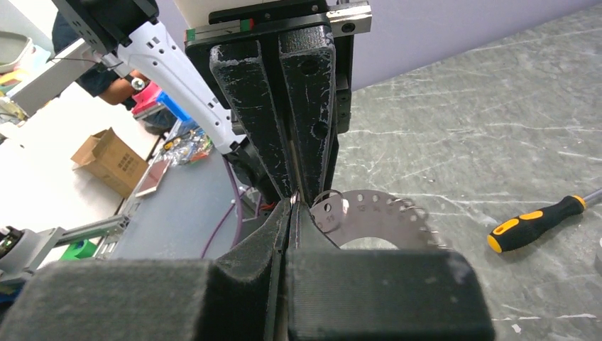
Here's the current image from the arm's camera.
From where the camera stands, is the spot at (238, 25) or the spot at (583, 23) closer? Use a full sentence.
Of the spot at (238, 25) and the spot at (583, 23), the lower depth value goes to the spot at (238, 25).
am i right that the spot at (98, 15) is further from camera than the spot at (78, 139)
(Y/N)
N.
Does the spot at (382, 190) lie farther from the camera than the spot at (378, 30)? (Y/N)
N.
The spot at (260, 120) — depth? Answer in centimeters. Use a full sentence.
The camera sees the spot at (260, 120) at a depth of 14.3cm.
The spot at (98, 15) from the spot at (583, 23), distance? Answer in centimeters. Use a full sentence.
Going straight from the spot at (98, 15) to the spot at (583, 23) covers 73.0cm.
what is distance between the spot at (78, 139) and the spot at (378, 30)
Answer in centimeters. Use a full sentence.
The distance of the spot at (78, 139) from the spot at (378, 30) is about 276.4cm.
